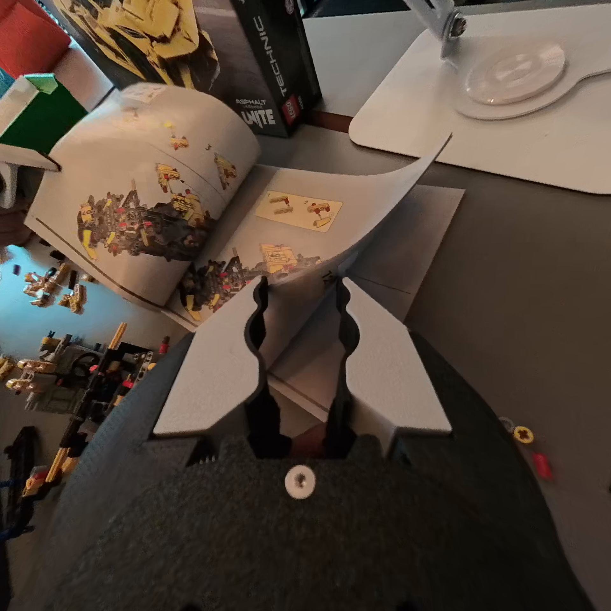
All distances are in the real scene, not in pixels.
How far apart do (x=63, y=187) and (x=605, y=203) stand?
1.404ft

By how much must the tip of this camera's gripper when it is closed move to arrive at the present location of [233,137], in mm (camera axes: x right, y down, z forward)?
(-69, -149, 98)

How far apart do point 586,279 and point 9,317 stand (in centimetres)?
65.9

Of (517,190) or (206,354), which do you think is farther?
(517,190)

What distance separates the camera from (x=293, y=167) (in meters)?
0.269

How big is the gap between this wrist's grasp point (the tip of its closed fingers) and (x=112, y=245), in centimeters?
19.5

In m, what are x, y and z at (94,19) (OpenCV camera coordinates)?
(-0.252, -0.342, 0.307)

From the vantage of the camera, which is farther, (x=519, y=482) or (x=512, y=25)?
(x=512, y=25)

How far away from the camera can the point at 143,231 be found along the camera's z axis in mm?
227

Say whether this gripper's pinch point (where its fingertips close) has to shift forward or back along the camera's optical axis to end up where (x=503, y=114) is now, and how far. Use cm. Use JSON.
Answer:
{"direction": "forward", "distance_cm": 4.0}

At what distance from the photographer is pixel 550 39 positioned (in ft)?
0.651

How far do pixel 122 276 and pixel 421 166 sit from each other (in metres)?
0.264

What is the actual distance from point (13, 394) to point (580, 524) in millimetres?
516

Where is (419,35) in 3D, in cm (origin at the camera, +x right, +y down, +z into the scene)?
(11.8, -27.9, 26.5)

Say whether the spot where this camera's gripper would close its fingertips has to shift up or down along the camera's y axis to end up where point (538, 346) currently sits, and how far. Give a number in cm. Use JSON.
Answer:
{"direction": "down", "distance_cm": 3.8}

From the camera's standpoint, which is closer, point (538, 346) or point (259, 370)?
point (259, 370)

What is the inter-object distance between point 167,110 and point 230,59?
0.076m

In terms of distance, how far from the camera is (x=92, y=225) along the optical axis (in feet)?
0.783

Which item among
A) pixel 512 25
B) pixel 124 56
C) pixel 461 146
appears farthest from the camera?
pixel 124 56

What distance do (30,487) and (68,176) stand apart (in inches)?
10.87

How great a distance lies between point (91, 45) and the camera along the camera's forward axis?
1.187 ft

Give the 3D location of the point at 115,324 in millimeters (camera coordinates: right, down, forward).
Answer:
(-212, 22, 287)

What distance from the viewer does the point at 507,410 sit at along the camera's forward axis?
136mm

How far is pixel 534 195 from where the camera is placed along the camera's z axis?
0.558 feet

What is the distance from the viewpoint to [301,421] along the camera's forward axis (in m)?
0.174

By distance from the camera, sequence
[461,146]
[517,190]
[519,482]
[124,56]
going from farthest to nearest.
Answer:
[124,56]
[461,146]
[517,190]
[519,482]

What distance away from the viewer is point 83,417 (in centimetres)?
20.0
